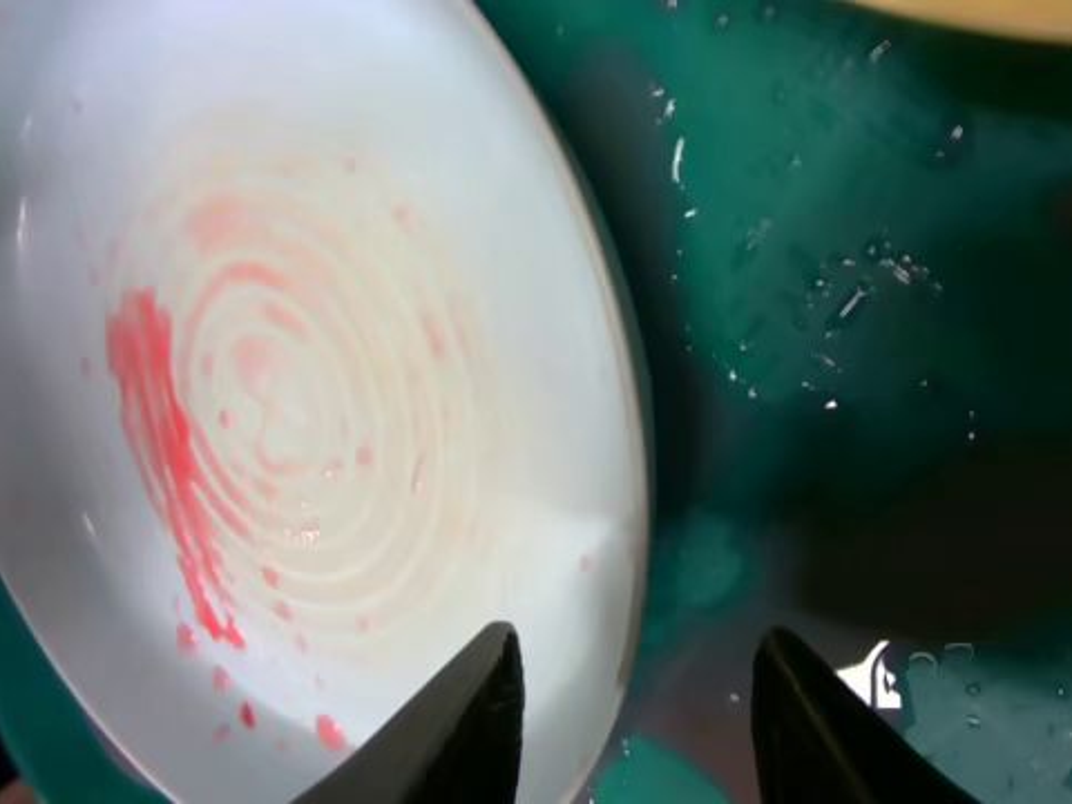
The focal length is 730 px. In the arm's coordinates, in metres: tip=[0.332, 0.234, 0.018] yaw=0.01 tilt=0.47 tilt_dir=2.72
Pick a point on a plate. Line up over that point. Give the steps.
Plate: at (309, 383)
Spot straight below the gripper: (691, 591)
Error right in the image ≈ -0.080 m
Error up in the image ≈ 0.026 m
Image right, in the arm's axes = (cos(yaw), sin(yaw)) = (cos(0.01), sin(0.01)) = (1.000, 0.010)
Image up, in the arm's axes = (-sin(yaw), cos(yaw)) = (-0.010, 1.000)
Move = error right · image right + error up · image up = -0.080 · (1.000, 0.010) + 0.026 · (-0.010, 1.000) = (-0.080, 0.025) m
Goal = tip + move = (0.332, 0.234) + (-0.080, 0.025) = (0.252, 0.259) m
Distance to move = √((-0.080)² + 0.025²) = 0.084 m
Lined up before moving (within 0.02 m)? 0.084 ≥ 0.02, so no
